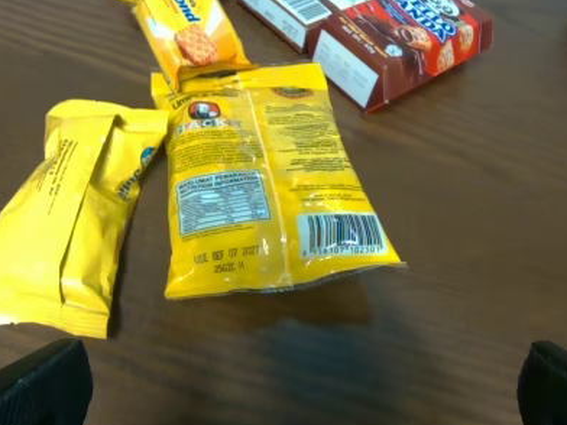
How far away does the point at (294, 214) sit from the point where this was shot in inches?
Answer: The point at (294, 214) is at a depth of 8.8 in.
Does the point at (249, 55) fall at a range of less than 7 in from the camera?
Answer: Nope
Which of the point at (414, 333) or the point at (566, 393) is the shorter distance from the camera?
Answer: Comparing the point at (414, 333) with the point at (566, 393), the nearer to the camera is the point at (566, 393).
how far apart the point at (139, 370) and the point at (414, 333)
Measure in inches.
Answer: The point at (414, 333) lies at a distance from the point at (139, 370) of about 5.2 in.
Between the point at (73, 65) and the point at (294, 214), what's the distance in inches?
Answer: Straight-line distance, the point at (73, 65) to the point at (294, 214): 7.2 in.
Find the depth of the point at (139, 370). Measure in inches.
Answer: Relative to the camera, the point at (139, 370) sits at a depth of 8.0 in.
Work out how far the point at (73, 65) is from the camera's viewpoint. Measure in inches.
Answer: From the lens, the point at (73, 65) is about 11.7 in away.
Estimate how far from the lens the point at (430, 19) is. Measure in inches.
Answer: The point at (430, 19) has a depth from the camera of 13.1 in.
